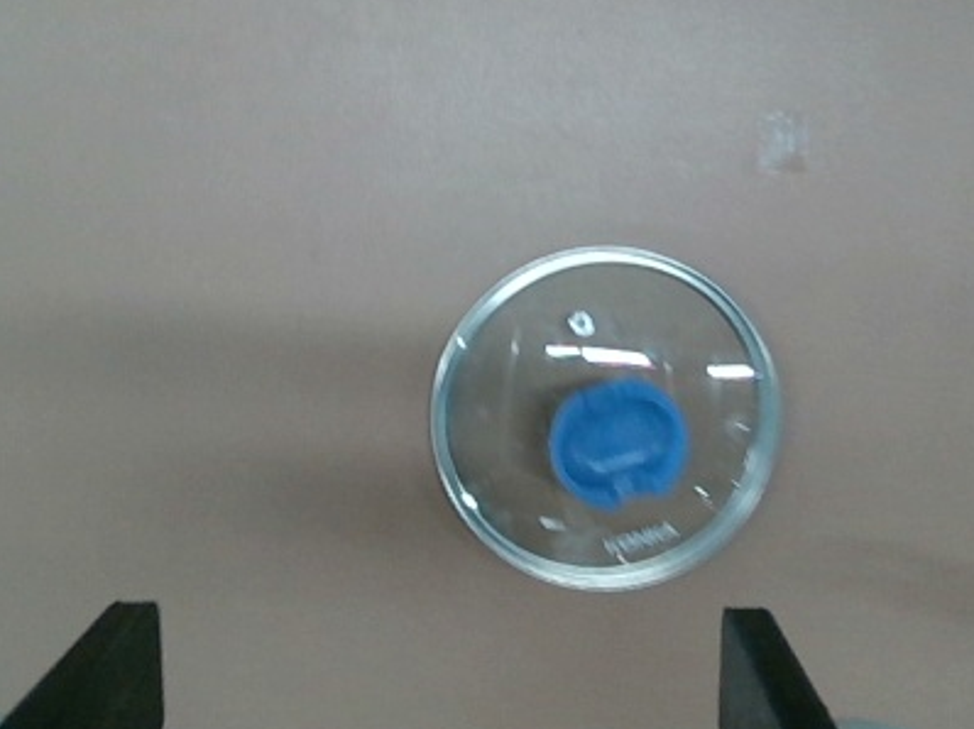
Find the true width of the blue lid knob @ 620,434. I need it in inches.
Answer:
approximately 2.4in
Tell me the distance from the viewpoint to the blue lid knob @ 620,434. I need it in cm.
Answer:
approximately 42.4cm
